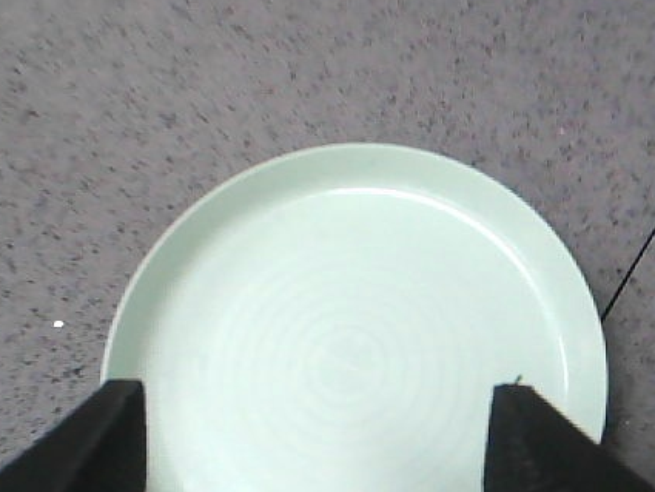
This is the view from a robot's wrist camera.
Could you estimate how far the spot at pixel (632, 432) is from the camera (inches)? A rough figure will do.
Around 11 in.
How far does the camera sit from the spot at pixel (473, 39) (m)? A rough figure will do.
Around 0.38 m.
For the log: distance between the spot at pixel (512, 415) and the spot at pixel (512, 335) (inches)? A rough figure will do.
Around 8 in.
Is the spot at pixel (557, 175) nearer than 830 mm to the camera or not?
Yes.
